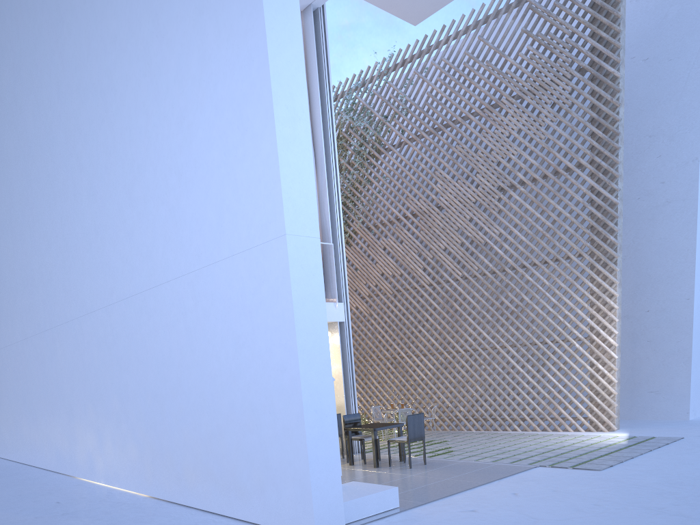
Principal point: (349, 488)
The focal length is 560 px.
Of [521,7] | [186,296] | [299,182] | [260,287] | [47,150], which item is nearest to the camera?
[299,182]

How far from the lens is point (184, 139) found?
2874 millimetres

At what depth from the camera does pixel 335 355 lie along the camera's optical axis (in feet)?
17.1

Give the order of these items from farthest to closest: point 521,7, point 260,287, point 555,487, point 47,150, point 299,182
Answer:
point 521,7, point 47,150, point 555,487, point 260,287, point 299,182

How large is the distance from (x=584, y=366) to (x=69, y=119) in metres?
4.72

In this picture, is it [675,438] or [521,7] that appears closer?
[675,438]

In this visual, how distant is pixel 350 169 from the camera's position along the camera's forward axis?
22.3ft

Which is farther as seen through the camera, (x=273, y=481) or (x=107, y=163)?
(x=107, y=163)

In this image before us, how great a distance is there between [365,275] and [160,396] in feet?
13.6

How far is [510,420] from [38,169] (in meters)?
4.89

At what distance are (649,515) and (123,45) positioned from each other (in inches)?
148

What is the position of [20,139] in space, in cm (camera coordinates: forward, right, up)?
(469, -274, 291)

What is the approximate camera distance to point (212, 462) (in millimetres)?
3331

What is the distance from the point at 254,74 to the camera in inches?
93.6

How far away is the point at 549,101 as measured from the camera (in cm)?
520

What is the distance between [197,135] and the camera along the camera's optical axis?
278 cm

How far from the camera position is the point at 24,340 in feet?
19.1

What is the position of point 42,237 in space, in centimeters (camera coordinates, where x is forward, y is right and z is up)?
(478, -262, 213)

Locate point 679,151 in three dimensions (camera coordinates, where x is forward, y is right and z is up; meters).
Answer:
(5.44, 3.19, 3.26)

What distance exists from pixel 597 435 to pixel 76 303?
4.67 metres

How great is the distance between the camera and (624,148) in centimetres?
579

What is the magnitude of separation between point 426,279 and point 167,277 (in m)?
3.88

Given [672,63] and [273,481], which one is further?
[672,63]
